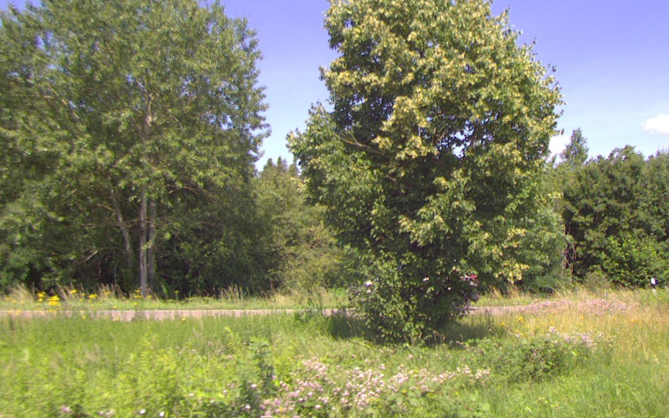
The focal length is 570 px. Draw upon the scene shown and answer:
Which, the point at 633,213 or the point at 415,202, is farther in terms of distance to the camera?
the point at 633,213

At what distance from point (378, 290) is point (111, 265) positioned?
83.4 feet

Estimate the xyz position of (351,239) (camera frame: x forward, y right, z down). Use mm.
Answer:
(10778, 337, 555)

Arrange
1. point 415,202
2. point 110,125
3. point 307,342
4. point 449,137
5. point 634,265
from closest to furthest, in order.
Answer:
point 415,202
point 307,342
point 449,137
point 110,125
point 634,265

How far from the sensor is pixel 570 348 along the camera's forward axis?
7224mm

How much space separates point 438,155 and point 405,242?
167 centimetres

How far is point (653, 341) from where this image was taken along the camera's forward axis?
8839mm

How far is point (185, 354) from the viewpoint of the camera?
30.3 feet

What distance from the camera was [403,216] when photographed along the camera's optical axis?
9679mm

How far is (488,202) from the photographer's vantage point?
9330mm

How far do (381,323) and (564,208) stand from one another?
30.7 m

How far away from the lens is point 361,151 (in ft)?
32.5

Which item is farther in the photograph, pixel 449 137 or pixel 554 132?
pixel 449 137

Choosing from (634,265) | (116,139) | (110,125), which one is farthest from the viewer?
(634,265)

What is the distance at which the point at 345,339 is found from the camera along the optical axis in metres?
10.3

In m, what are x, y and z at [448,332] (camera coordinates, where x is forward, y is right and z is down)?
(10.33, 2.11, 2.20)

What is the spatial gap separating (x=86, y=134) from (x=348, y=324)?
720 inches

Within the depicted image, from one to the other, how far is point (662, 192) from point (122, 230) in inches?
1245

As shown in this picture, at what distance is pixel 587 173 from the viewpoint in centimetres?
3691

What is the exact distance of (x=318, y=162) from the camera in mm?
9191

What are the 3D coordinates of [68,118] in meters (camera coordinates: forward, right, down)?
(25.20, -11.22, -3.66)

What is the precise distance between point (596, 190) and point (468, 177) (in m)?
30.3

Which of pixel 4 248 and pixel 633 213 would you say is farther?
pixel 633 213
